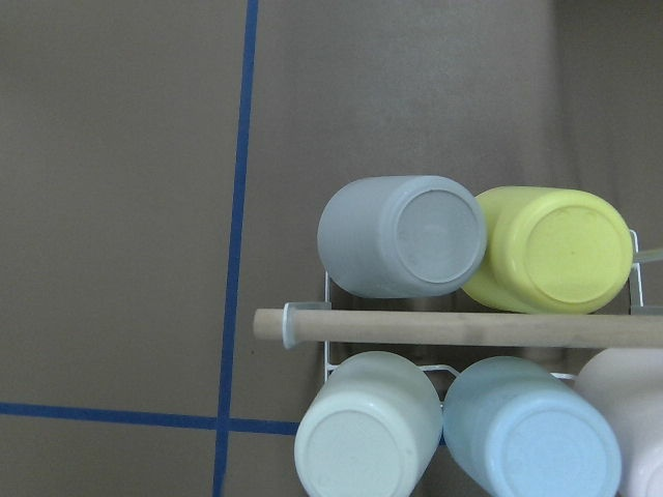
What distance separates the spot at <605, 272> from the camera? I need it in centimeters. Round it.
~21 centimeters

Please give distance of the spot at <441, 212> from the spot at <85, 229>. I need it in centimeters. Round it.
~33 centimeters

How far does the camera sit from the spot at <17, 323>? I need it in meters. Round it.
~0.41 meters

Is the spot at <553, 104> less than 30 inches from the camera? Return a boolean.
true

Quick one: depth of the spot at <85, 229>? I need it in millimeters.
~414 millimeters

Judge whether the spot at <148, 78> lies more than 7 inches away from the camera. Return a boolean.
true

